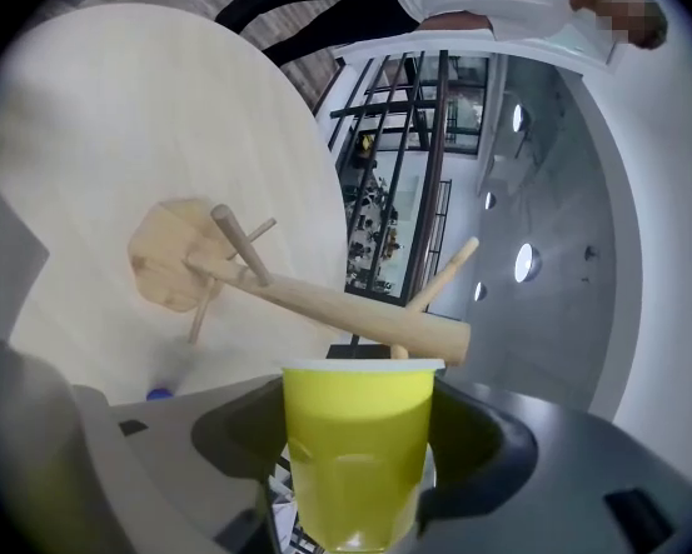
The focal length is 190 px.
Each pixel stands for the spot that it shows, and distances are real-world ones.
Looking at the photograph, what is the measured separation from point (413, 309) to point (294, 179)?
1.337 feet

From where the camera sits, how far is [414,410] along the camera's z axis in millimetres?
61

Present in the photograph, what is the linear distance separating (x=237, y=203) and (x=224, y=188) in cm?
3.3

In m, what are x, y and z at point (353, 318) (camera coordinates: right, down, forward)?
(0.004, 0.022, 0.098)

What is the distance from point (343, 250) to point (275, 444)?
611 millimetres

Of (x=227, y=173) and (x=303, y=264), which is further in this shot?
(x=303, y=264)

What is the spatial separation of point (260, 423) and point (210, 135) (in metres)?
0.359

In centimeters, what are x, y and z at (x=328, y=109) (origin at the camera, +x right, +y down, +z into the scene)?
(-16.4, -135.0, 125.0)

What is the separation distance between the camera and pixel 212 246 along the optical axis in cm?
26.5

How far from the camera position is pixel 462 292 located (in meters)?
5.306

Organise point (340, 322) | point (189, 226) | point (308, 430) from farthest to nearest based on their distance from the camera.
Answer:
point (189, 226)
point (340, 322)
point (308, 430)

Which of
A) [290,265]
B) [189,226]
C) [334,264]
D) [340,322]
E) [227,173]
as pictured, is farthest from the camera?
[334,264]

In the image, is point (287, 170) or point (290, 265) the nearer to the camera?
point (287, 170)

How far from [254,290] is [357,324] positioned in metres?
0.085

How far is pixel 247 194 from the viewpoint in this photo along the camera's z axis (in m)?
0.306

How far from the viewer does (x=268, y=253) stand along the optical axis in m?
0.381

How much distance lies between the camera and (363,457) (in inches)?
2.26

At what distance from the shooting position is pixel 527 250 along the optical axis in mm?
1754

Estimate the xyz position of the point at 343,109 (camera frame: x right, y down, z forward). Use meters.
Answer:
(-0.043, -1.324, 1.225)

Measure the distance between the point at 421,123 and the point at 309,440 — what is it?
22.202 ft

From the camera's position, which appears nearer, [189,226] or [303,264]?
[189,226]

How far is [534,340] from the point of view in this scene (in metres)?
2.652

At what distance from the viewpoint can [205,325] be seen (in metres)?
0.285
